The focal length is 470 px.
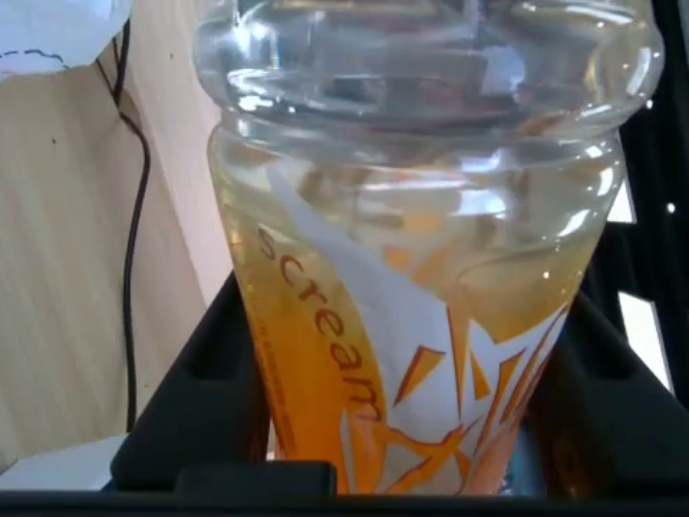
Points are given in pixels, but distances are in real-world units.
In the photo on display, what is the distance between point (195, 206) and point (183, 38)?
0.166 metres

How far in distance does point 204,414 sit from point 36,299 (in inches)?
9.22

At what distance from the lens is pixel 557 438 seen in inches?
3.18

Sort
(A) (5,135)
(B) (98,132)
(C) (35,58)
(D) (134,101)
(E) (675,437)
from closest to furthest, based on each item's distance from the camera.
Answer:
(E) (675,437) < (C) (35,58) < (A) (5,135) < (B) (98,132) < (D) (134,101)

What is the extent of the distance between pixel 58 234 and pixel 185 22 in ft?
0.927

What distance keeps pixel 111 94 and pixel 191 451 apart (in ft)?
1.406

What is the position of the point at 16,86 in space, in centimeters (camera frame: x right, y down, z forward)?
(-20.1, -10.5, 29.3)

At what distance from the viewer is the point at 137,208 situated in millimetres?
408

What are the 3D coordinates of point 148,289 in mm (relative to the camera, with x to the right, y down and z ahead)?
(-157, 25, 383)

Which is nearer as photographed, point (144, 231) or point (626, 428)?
point (626, 428)

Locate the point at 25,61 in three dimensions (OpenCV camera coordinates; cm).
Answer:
(-14.3, -8.9, 21.4)

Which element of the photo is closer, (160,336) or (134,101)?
(160,336)

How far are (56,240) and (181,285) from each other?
0.531ft

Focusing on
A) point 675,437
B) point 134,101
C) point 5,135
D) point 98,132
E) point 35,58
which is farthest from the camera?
point 134,101

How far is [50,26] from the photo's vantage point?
0.217m

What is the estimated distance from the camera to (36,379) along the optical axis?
0.241m

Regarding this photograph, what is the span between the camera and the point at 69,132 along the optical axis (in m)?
0.336

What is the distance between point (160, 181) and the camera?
1.529 ft

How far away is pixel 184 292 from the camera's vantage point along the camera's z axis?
446 mm

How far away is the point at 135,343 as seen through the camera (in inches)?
13.50

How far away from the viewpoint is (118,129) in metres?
0.410

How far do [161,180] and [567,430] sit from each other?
457 millimetres

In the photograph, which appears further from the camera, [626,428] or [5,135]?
[5,135]
